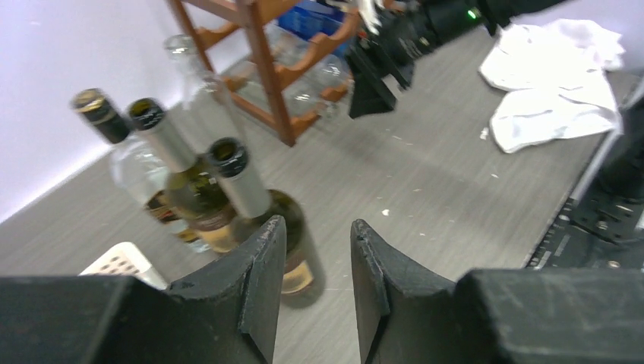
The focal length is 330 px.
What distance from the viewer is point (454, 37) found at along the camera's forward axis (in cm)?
35.8

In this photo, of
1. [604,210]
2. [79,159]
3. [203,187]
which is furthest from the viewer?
[79,159]

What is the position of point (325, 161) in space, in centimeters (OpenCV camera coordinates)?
(0.6, -3.9, 57.6)

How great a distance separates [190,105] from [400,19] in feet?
0.912

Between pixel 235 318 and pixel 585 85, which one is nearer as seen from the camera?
pixel 235 318

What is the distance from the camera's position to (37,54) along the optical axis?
519 millimetres

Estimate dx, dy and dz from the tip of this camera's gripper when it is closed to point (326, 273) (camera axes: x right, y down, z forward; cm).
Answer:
(0.9, 10.9, 31.5)

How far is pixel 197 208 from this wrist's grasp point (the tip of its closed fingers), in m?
0.215

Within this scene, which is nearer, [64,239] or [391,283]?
[391,283]

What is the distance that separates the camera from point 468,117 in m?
0.593

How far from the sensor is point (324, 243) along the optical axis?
0.490 meters

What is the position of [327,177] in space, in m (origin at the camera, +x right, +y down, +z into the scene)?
(0.010, -0.012, 0.557)

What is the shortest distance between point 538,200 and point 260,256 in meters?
0.518

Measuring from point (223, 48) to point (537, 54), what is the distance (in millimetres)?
658

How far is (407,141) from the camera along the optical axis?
578 millimetres

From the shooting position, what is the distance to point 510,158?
532 millimetres

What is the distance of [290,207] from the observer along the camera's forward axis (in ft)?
0.976

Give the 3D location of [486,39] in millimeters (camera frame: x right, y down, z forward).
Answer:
(360, -318, 711)

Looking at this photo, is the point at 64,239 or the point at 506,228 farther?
the point at 64,239

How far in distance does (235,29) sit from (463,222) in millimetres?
542

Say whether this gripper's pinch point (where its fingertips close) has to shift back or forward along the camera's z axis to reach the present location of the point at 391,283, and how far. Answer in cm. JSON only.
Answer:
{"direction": "back", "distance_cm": 7.6}

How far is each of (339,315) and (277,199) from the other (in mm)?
222

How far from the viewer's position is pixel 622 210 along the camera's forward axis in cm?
45.2

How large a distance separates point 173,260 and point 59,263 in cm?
19.8

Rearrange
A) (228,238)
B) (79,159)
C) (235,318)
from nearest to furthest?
(235,318)
(228,238)
(79,159)

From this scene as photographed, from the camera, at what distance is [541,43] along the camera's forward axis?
0.651 meters

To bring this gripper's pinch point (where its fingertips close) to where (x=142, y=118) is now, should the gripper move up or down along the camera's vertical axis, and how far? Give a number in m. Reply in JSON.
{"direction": "up", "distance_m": 0.069}
